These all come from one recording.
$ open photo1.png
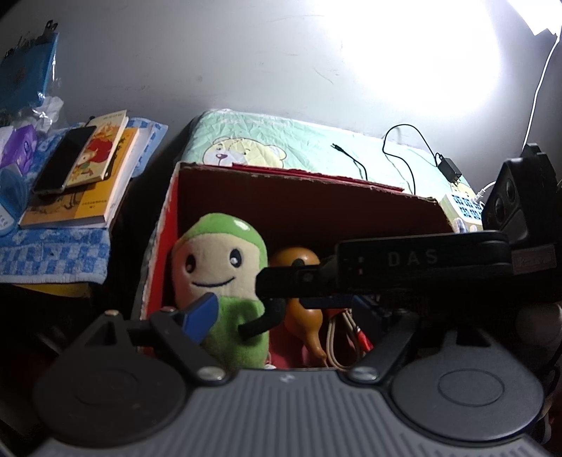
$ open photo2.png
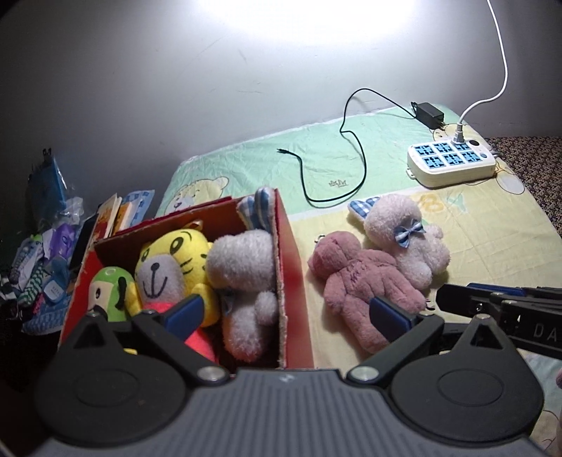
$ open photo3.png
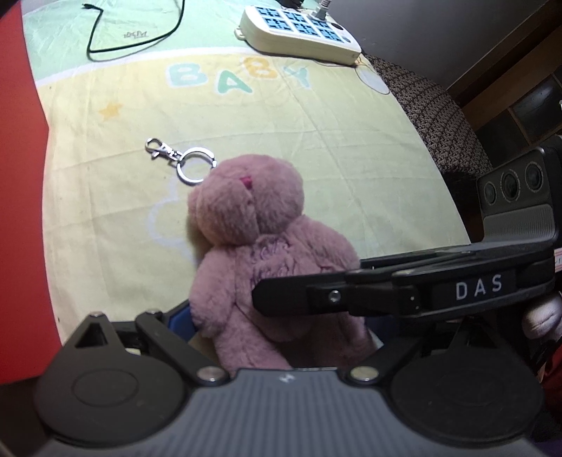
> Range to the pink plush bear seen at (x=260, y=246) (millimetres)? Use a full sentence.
The camera sees the pink plush bear seen at (x=260, y=246) at a depth of 131 mm.
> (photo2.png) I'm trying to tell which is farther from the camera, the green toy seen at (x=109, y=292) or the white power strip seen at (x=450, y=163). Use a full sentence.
Comparing how far the green toy seen at (x=109, y=292) and the white power strip seen at (x=450, y=163) are from the camera, the farther is the white power strip.
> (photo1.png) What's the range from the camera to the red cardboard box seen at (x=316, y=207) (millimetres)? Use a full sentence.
The red cardboard box seen at (x=316, y=207) appears at a camera distance of 266 mm.
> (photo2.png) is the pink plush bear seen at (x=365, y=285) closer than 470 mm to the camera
yes
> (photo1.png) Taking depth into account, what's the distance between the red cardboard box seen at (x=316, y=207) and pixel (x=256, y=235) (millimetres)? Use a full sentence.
Going straight from the red cardboard box seen at (x=316, y=207) to pixel (x=256, y=235) covers 85 mm.
